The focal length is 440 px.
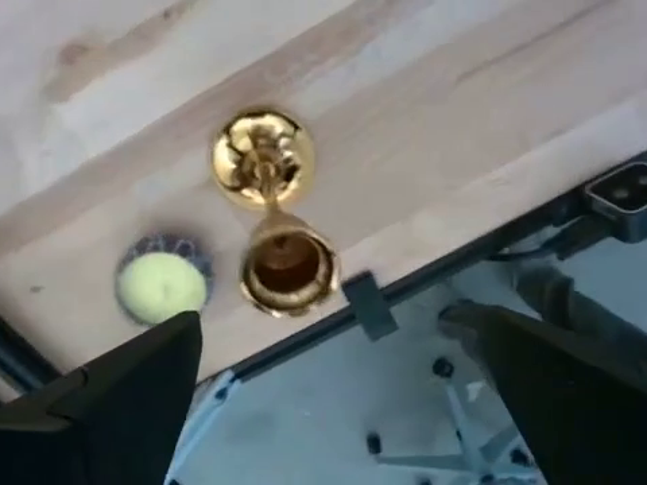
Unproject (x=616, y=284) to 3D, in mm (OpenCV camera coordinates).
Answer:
(928, 135, 1429)

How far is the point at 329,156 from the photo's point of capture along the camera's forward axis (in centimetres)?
28.7

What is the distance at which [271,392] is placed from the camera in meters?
1.47

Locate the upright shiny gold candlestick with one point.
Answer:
(274, 217)

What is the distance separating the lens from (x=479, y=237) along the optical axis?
12.96 inches

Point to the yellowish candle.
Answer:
[162,286]

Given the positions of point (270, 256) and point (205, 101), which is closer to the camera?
point (270, 256)

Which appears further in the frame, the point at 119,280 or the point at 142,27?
the point at 119,280

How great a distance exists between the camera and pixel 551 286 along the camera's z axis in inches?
45.85

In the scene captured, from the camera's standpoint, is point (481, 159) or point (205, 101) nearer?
point (205, 101)

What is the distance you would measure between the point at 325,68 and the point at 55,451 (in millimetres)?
250

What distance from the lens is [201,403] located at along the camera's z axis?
13.03 inches

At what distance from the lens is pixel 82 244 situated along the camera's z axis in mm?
286

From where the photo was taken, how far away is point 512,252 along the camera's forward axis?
13.29 inches

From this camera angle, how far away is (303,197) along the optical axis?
0.30m

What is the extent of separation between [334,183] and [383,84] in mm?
69

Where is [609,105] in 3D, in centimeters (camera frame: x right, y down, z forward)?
(19.0, -9.1, 30.0)

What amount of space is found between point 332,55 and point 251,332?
20.5cm

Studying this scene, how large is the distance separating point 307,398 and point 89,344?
1.27 metres
